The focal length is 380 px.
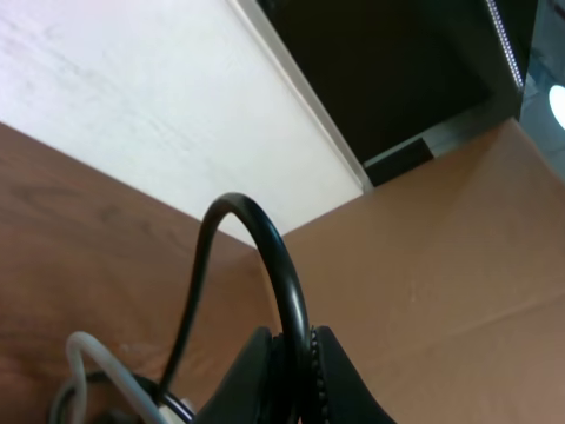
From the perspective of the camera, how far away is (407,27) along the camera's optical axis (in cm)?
71.9

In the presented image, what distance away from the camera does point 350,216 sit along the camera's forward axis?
1038 mm

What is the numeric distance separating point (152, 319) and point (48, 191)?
9.91 inches

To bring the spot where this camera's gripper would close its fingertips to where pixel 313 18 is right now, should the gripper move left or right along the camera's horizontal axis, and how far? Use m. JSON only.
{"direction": "right", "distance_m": 0.051}

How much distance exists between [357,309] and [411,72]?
22.36 inches

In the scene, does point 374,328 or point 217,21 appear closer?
point 217,21

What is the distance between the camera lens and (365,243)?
0.993 m

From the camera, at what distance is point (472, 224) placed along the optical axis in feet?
2.889

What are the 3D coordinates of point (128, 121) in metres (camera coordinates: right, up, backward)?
(-0.239, 0.141, -0.602)

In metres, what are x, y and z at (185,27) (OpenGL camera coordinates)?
(-0.126, 0.240, -0.500)

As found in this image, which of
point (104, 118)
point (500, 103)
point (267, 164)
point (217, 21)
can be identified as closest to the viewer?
point (217, 21)

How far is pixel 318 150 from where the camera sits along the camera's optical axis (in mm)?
817

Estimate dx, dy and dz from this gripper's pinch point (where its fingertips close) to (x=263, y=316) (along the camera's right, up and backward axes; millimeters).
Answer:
(-51, -237, -902)

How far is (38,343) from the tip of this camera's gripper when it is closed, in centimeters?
46.7

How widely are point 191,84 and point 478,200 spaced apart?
69.8 centimetres

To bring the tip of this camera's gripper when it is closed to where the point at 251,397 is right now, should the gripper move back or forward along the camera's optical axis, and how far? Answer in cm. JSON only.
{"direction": "back", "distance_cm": 3.5}

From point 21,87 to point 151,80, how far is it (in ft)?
0.528

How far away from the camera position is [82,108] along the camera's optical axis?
55.7 centimetres

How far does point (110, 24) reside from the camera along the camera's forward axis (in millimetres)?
467

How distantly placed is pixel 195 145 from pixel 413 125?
576mm

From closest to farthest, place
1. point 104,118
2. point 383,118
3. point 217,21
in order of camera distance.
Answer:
point 217,21
point 104,118
point 383,118

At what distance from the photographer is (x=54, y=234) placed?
53.4cm

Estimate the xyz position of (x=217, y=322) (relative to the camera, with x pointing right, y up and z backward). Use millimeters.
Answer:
(-135, -228, -797)

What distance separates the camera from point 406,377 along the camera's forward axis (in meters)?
0.848

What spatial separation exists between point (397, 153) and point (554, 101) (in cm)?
257.7

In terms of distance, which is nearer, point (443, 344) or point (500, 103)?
point (443, 344)

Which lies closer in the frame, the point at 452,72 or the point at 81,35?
the point at 81,35
